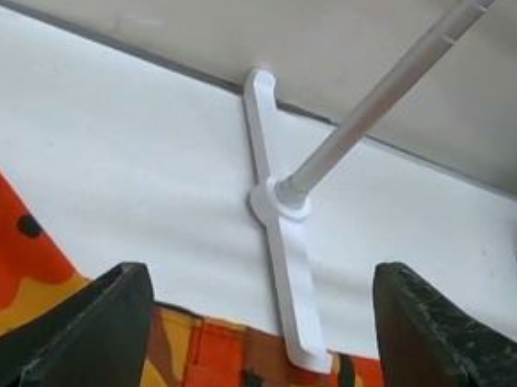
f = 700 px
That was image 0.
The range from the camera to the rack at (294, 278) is 24.9 inches.
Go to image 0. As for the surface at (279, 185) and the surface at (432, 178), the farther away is the surface at (432, 178).
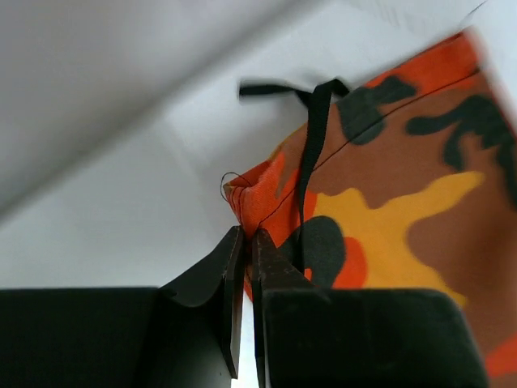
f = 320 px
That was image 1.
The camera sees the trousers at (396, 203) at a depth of 7.1 inches.
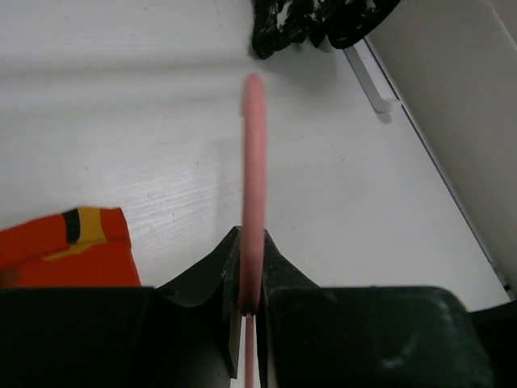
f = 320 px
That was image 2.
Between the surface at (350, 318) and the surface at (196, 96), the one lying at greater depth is the surface at (196, 96).
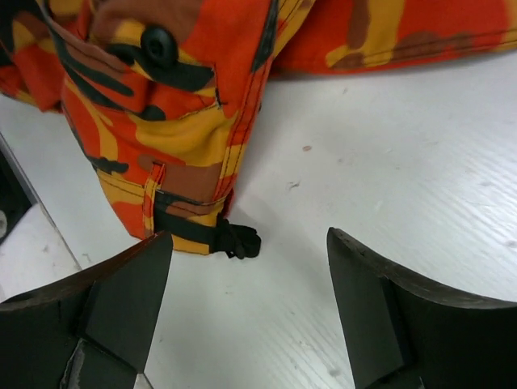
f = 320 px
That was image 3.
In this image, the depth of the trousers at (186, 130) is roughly 6.9 inches.
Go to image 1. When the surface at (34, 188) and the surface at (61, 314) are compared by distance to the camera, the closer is the surface at (61, 314).
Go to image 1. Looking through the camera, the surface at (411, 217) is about 7.1 inches away.
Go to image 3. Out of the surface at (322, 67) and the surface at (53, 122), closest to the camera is the surface at (322, 67).
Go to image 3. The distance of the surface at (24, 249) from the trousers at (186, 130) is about 9.5 inches.
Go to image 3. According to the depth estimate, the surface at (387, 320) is 3.2 inches from the camera.
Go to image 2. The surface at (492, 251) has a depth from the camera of 19.9 inches.
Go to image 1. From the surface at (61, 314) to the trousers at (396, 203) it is 7.0 inches.
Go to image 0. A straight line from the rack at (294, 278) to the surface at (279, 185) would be 3.7 inches long.
